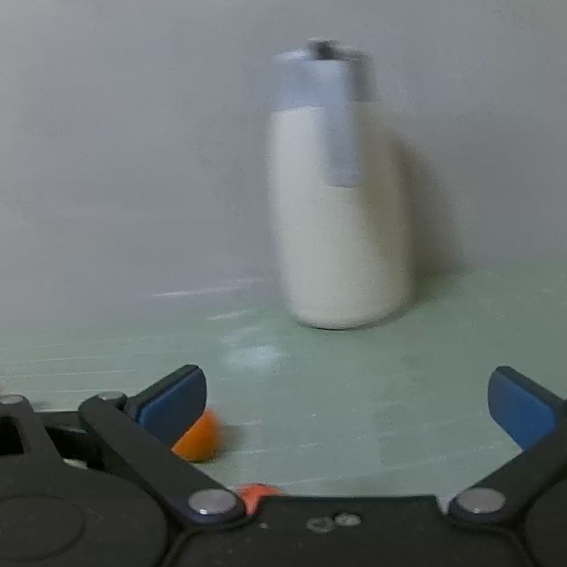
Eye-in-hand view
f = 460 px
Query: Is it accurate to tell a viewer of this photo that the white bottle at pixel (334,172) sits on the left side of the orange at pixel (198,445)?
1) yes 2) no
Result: 2) no
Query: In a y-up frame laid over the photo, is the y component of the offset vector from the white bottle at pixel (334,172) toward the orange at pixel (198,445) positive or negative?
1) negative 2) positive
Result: 1) negative
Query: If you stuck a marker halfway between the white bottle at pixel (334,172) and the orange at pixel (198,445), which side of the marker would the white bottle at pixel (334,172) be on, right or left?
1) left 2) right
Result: 2) right
